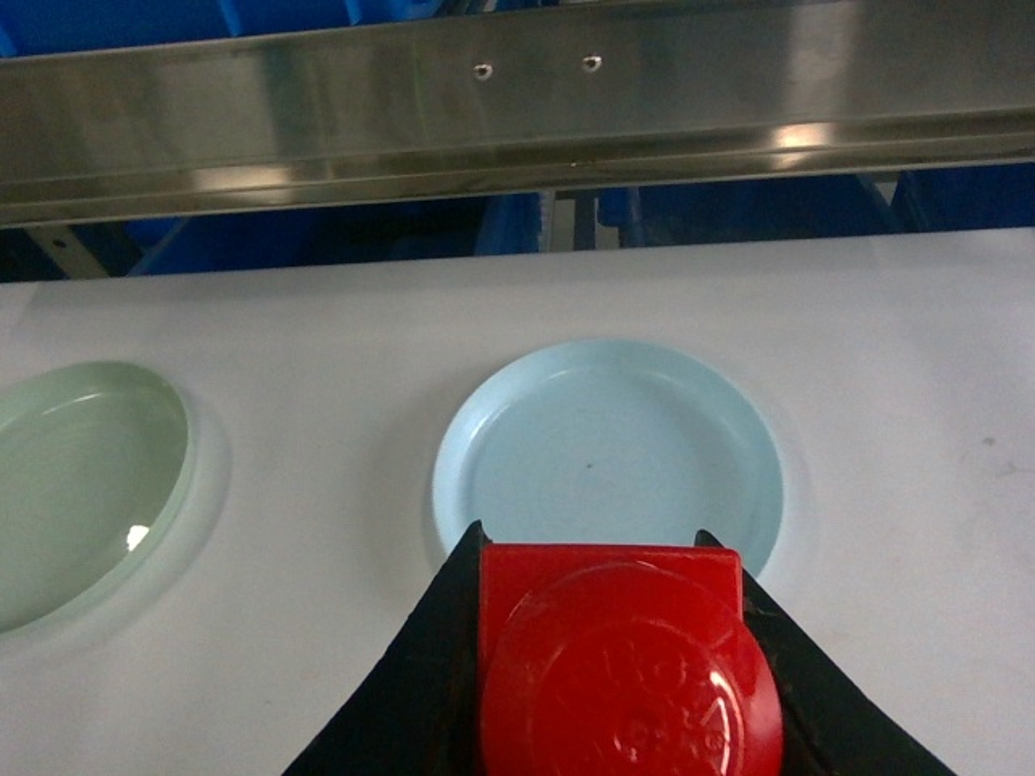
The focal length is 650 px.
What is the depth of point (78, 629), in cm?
33.2
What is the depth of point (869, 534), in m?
0.324
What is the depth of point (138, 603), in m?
0.338
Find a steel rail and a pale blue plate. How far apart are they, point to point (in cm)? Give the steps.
Steel rail: pixel (518, 105), depth ≈ 34.6 cm
Pale blue plate: pixel (608, 445), depth ≈ 36.4 cm
Gap in the image plane ≈ 19.1 cm
Depth gap = 36.4 − 34.6 = 1.8 cm
Distance = √(gap in the image plane² + depth gap²) = √(19.1² + 1.8²) = 19.2 cm
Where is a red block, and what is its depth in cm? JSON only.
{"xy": [623, 663], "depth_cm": 6.1}
